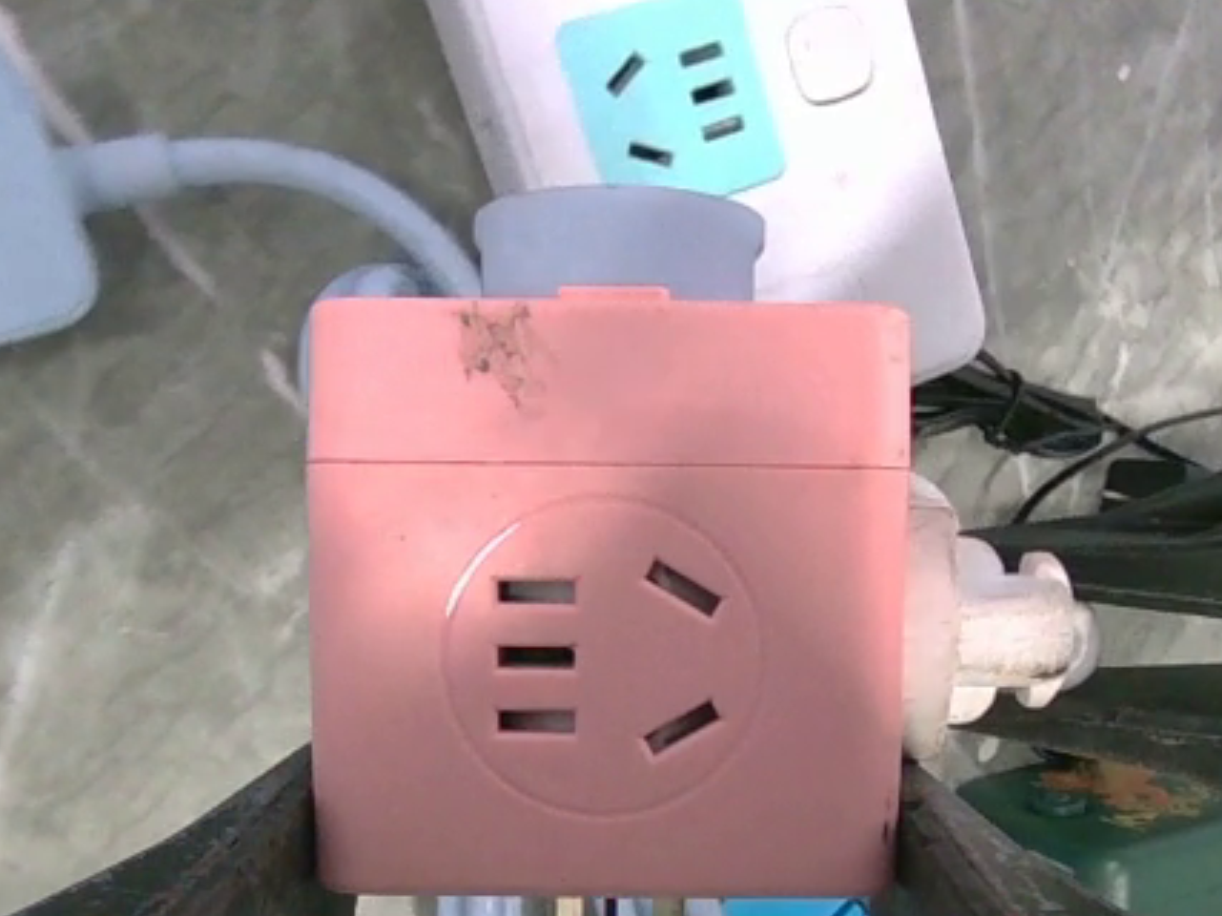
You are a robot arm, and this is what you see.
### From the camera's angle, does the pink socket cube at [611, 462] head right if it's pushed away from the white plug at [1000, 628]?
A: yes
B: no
B: no

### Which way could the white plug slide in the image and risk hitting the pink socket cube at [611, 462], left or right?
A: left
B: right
A: left

